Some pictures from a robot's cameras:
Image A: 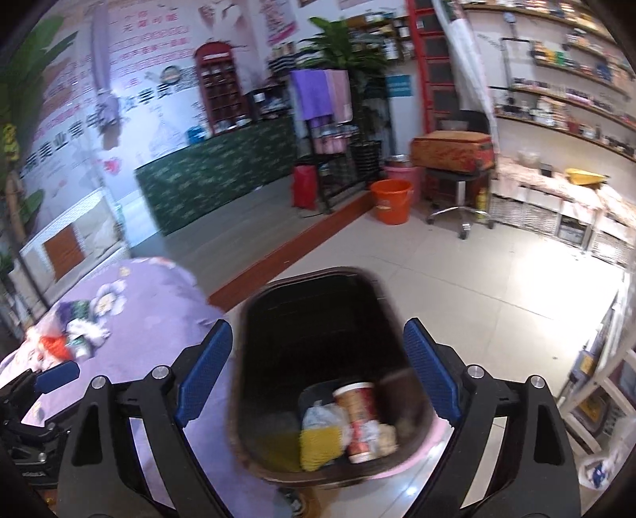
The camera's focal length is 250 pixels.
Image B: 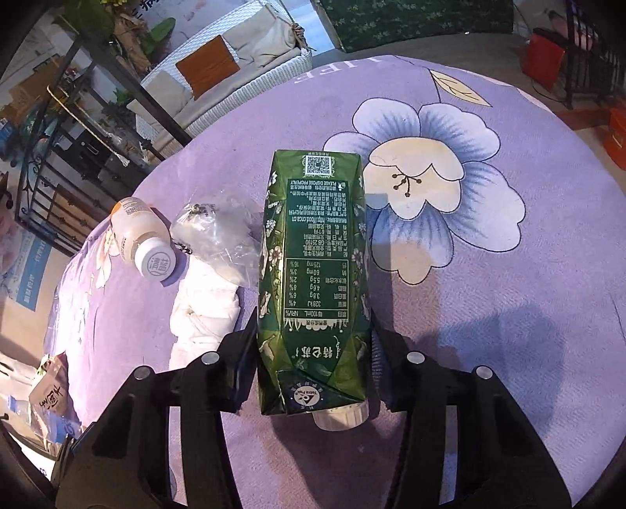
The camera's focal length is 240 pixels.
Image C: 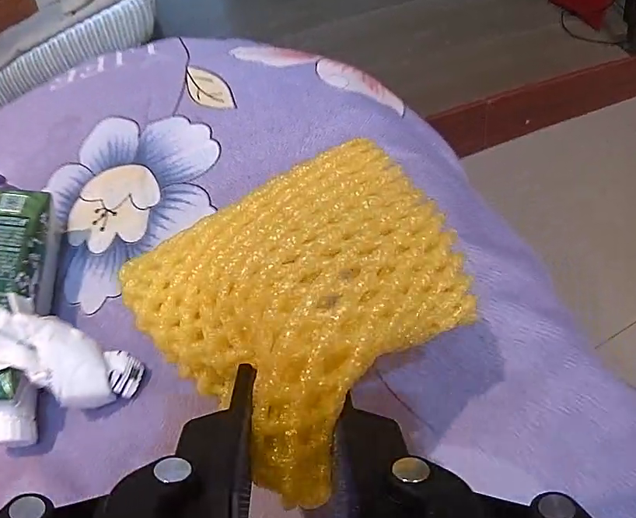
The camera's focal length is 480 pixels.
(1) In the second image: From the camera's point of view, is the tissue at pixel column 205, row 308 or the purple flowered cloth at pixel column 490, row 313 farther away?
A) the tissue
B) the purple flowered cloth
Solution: A
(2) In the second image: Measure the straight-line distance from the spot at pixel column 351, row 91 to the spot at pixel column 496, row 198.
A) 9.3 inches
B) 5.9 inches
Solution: B
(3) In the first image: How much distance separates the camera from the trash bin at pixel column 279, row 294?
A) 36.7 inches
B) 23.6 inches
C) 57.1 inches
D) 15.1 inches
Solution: D
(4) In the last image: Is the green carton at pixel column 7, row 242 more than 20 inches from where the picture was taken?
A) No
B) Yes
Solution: A
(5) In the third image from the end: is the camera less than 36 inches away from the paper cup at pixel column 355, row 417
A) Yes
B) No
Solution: A
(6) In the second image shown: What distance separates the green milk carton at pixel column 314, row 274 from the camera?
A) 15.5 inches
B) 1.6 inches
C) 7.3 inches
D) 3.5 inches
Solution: D
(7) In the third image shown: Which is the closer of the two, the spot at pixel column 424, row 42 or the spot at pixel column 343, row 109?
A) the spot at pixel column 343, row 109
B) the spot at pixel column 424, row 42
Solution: A
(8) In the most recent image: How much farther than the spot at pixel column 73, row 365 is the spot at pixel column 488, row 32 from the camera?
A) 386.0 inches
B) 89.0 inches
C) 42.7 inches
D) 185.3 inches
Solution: C
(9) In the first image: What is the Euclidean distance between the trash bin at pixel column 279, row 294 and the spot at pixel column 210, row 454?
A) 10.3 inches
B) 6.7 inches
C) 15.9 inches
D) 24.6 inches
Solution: A
